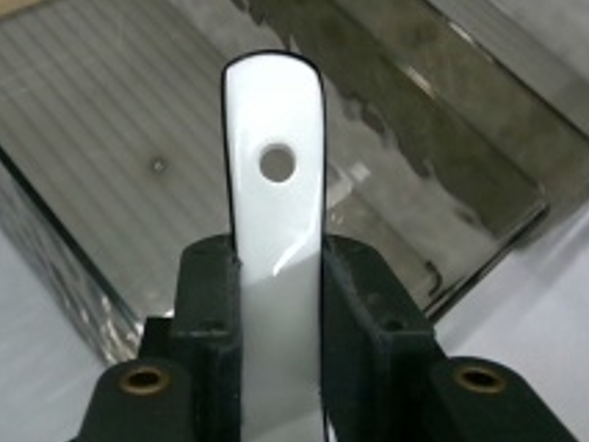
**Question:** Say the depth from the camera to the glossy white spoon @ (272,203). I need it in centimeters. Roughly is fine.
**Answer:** It's roughly 9cm from the lens.

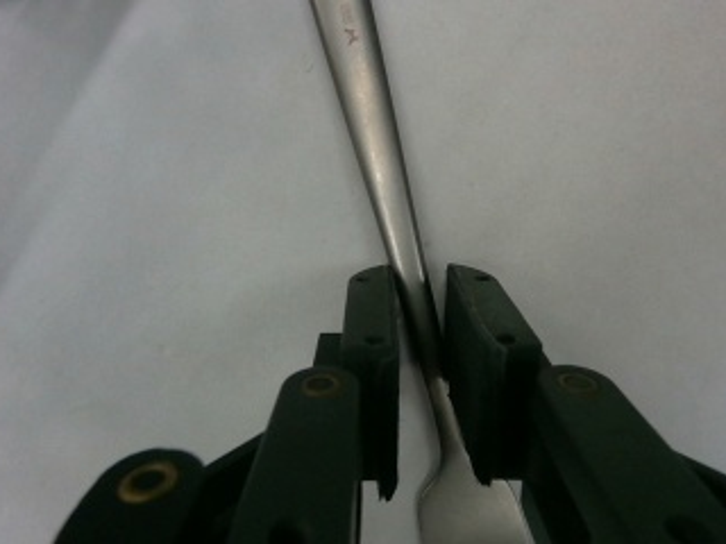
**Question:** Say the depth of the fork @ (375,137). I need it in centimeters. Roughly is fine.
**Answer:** It's roughly 10cm from the lens.

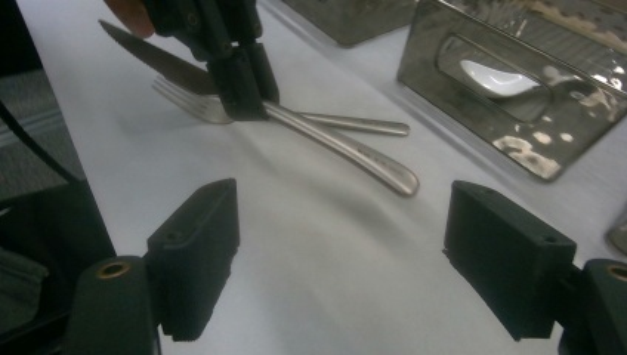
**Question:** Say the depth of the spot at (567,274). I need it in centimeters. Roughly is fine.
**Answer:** It's roughly 7cm from the lens.

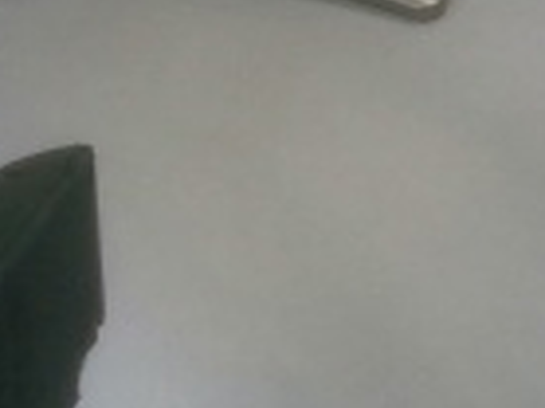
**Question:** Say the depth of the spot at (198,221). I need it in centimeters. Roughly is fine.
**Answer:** It's roughly 21cm from the lens.

